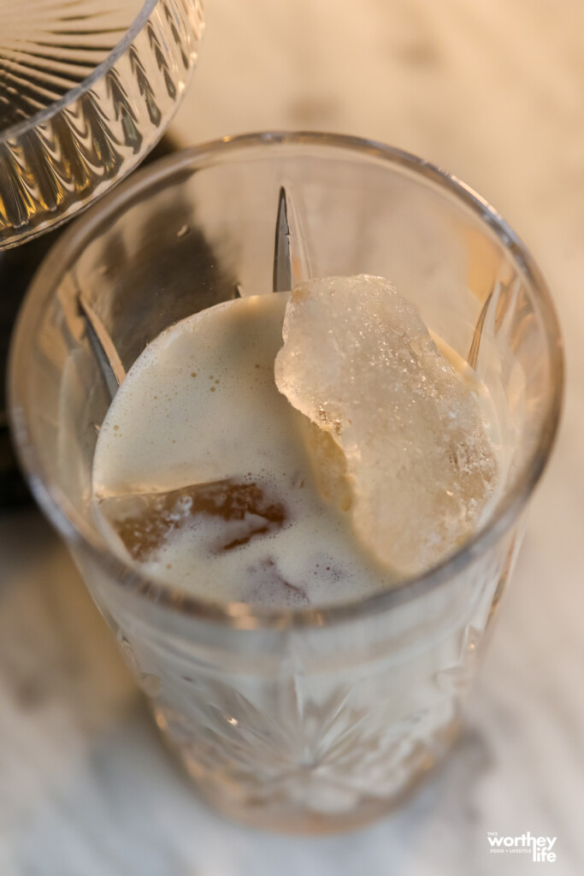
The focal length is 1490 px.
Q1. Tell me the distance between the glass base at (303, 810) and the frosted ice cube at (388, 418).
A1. 86 millimeters

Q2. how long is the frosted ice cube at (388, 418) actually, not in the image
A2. 49 millimeters

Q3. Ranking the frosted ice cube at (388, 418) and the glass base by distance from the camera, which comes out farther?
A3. the glass base

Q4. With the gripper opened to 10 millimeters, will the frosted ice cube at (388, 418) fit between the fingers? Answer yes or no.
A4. no

